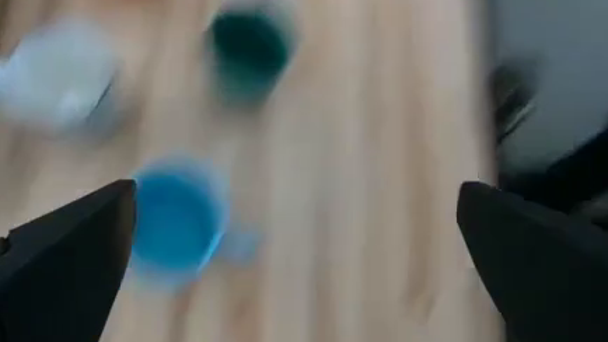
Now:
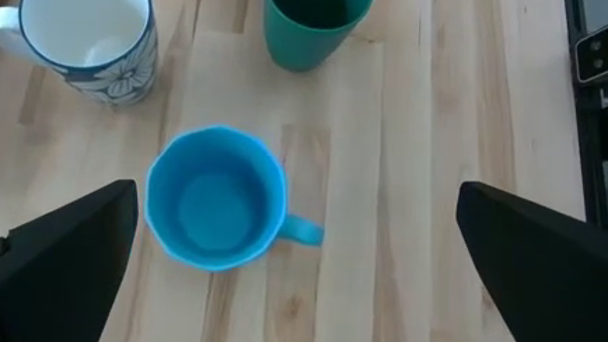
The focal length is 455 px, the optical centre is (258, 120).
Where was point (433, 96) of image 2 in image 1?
[361, 119]
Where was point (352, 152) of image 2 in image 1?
[291, 171]
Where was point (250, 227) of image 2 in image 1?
[200, 242]
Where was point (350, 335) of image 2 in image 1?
[292, 326]
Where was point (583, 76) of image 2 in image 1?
[488, 96]
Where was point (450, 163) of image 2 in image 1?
[376, 177]
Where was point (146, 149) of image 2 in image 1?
[116, 178]
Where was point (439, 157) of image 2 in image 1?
[366, 172]
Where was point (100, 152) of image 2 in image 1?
[77, 183]
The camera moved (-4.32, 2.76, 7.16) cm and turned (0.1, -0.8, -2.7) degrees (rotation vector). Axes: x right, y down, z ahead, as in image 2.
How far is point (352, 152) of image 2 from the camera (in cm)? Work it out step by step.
Same point in image 1: (291, 171)
Lens distortion: small
Without the rotation = (291, 171) rotated by (-0.1, 0.8, 2.7) degrees = (295, 174)
Parallax in x = 295 − 352 = -57 px
Pixels from centre = 295 − 258 = 37 px
Depth = (focal length × move right − pixels from centre × move ahead) / parallax = (455 × (-4.32) − 37 × 7.16) / (-57) = (-1965.6 − 264.92) / (-57) = -2230.52 / (-57) = 39.1 cm
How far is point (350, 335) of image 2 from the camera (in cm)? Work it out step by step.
Same point in image 1: (292, 326)
Lens distortion: small
Without the rotation = (292, 326) rotated by (-0.1, 0.8, 2.7) degrees = (289, 329)
Parallax in x = 289 − 350 = -61 px
Pixels from centre = 289 − 258 = 31 px
Depth = (focal length × move right − pixels from centre × move ahead) / parallax = (455 × (-4.32) − 31 × 7.16) / (-61) = (-1965.6 − 221.96) / (-61) = -2187.56 / (-61) = 35.9 cm
